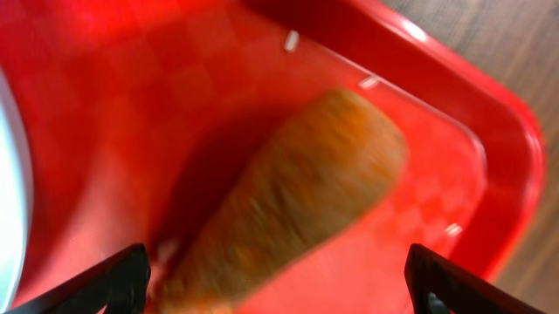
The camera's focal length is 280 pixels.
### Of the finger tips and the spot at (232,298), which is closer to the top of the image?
The finger tips are closer to the top edge than the spot at (232,298).

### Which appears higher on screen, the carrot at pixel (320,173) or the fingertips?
The carrot at pixel (320,173) is higher in the shot.

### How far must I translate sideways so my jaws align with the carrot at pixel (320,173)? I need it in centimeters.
Roughly 1.1 cm right.

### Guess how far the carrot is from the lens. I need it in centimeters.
6.9 cm from the camera.

